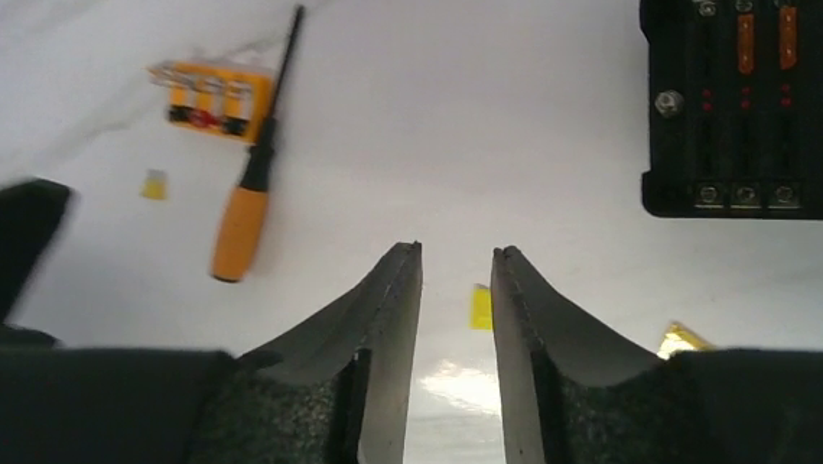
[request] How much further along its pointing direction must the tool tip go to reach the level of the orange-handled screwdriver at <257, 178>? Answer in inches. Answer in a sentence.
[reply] The approach depth from the fingertips to the orange-handled screwdriver at <257, 178> is about 5.0 inches.
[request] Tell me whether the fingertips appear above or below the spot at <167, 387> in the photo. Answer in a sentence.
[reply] In the photo, the fingertips are above the spot at <167, 387>.
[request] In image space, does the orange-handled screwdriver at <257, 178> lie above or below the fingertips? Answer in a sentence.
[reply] In the picture, the orange-handled screwdriver at <257, 178> is above the fingertips.
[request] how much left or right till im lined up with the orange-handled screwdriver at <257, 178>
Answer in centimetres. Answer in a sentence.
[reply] Lining my fingers up with the orange-handled screwdriver at <257, 178> takes a sideways move of 11.2 centimetres left.
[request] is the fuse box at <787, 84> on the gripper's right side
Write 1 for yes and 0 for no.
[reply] 1
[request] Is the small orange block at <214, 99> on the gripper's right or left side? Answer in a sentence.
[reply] In this image, the small orange block at <214, 99> sits on the gripper's left.
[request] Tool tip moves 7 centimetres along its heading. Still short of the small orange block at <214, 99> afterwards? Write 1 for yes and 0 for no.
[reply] 1
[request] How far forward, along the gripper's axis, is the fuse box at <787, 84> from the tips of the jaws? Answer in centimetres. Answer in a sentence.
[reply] For the fingertips to be even with the fuse box at <787, 84>, the arm must advance 6.9 centimetres.
